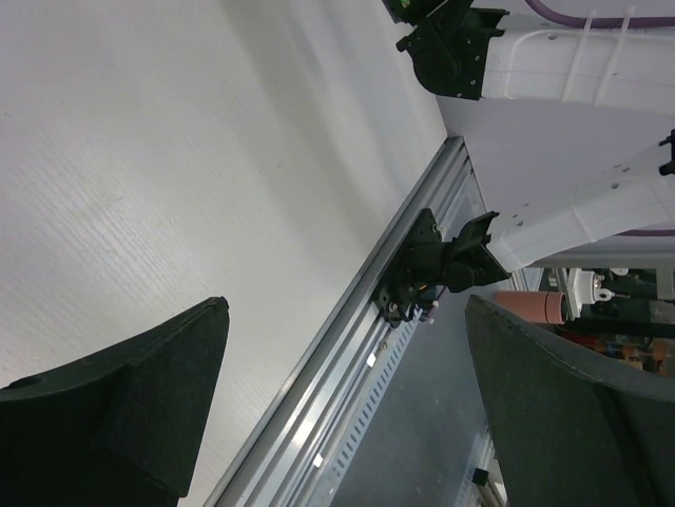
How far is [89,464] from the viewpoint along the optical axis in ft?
0.235

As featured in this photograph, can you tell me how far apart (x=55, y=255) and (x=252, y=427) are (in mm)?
230

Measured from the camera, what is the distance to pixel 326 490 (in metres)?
0.466

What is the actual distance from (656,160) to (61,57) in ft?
1.548

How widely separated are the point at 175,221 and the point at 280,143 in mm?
144

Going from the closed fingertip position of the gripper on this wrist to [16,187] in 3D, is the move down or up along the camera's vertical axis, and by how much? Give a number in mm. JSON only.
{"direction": "up", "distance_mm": 60}

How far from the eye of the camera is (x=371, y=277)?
0.542 m

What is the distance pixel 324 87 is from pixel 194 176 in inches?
8.27

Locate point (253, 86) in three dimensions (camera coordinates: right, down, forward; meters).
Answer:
(-0.086, -0.161, 0.395)

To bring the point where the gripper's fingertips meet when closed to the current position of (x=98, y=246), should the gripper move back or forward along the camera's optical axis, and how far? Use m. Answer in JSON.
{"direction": "forward", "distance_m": 0.136}

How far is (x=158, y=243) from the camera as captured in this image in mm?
320

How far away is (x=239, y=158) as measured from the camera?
0.381m

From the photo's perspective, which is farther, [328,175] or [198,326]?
[328,175]

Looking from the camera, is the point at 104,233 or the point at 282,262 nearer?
the point at 104,233

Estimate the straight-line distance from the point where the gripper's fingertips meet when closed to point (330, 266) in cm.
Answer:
33.4

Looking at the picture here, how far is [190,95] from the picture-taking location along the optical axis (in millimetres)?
342

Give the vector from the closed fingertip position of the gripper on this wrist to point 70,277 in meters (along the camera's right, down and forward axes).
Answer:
(-0.183, -0.004, 0.123)

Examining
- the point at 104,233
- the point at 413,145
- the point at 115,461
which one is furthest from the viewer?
the point at 413,145

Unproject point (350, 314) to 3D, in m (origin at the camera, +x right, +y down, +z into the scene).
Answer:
(0.010, 0.074, 0.511)

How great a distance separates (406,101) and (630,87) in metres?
0.350

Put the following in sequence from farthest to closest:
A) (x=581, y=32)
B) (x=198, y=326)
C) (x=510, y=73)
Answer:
(x=510, y=73), (x=581, y=32), (x=198, y=326)

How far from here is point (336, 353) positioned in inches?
19.27

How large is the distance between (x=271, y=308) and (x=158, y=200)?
0.495ft

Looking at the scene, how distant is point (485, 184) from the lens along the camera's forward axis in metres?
0.839

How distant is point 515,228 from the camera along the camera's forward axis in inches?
18.03

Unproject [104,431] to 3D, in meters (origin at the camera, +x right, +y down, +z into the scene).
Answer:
(-0.044, 0.033, 0.076)
